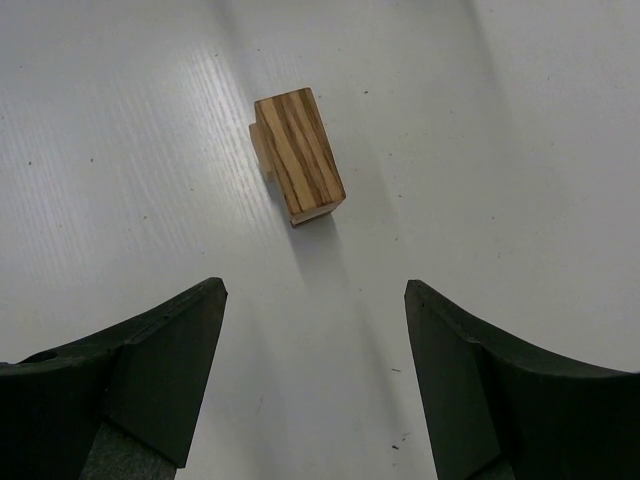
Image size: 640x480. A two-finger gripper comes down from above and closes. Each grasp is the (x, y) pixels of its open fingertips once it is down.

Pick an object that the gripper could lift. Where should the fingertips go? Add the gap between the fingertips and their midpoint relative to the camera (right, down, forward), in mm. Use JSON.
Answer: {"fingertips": [[251, 177], [341, 152]], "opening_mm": 53, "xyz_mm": [-18, -41, 221]}

